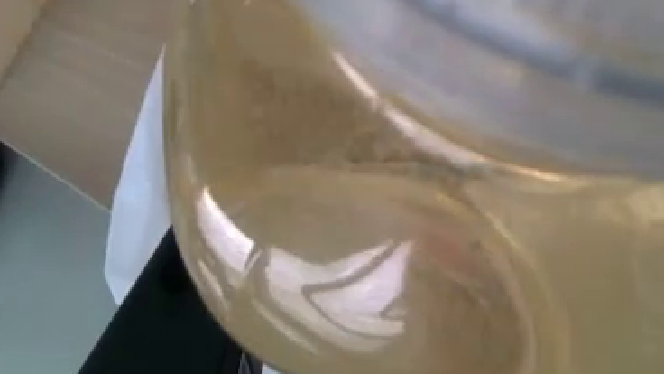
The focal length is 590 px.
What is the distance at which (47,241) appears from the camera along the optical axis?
1612 mm

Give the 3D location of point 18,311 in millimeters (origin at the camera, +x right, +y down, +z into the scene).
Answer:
(-790, 312, 1580)

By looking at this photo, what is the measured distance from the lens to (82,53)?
2.059 feet

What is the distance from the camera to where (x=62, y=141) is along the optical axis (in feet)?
1.959

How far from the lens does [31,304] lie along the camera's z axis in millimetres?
1567

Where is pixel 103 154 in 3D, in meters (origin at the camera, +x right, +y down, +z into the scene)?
(-0.211, -0.032, 0.563)

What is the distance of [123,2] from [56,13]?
101 millimetres

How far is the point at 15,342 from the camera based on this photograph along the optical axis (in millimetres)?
1553

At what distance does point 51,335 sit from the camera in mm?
1507

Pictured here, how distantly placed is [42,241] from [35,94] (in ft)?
3.615

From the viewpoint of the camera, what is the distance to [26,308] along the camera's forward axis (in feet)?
5.166

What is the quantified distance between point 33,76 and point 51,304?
104.1 centimetres

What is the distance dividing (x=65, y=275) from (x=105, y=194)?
1126mm

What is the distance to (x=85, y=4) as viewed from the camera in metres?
0.652

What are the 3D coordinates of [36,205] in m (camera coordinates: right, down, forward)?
(-0.800, 0.045, 1.673)

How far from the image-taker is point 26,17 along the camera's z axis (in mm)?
671
